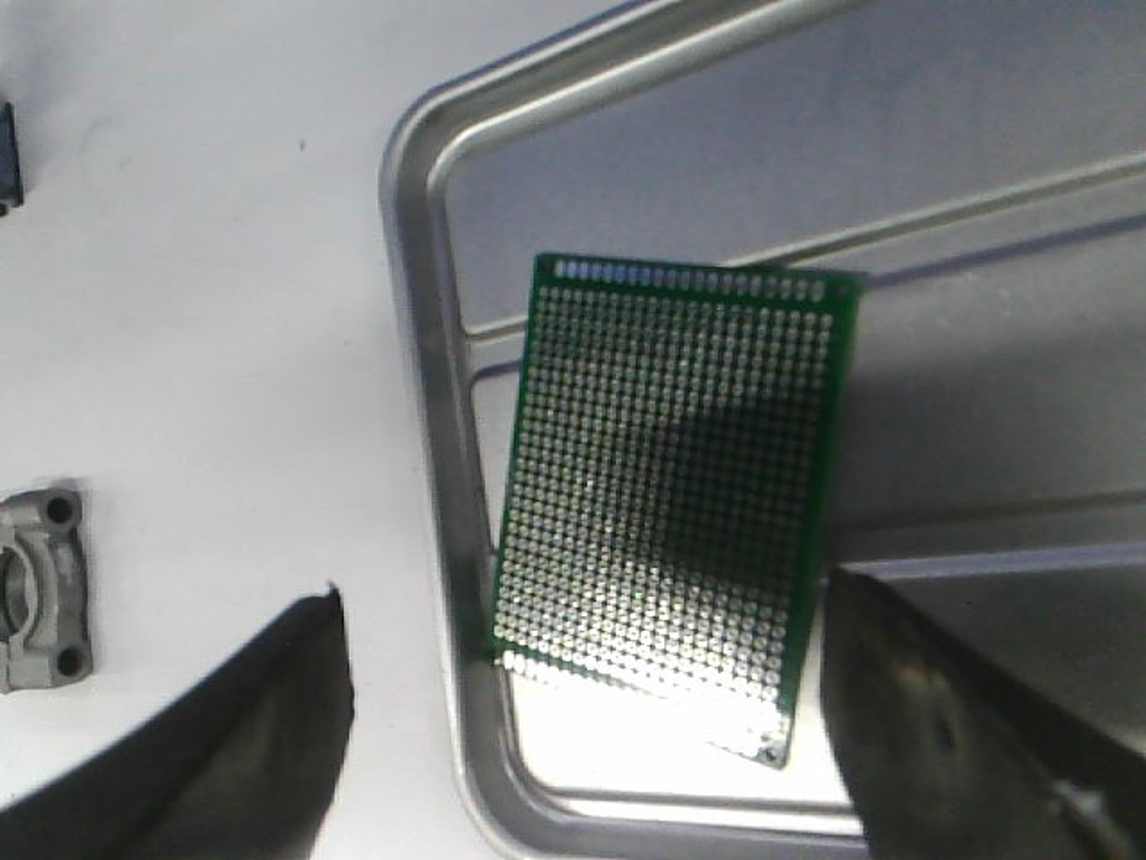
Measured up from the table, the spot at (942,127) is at 0 centimeters.
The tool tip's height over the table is 4 centimeters.
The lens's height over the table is 15 centimeters.
